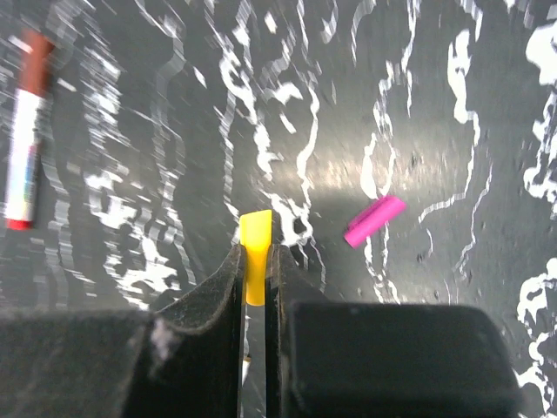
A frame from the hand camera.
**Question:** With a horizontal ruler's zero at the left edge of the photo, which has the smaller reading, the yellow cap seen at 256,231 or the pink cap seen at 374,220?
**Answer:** The yellow cap

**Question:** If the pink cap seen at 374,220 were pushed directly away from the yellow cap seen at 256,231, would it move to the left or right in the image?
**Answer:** Right

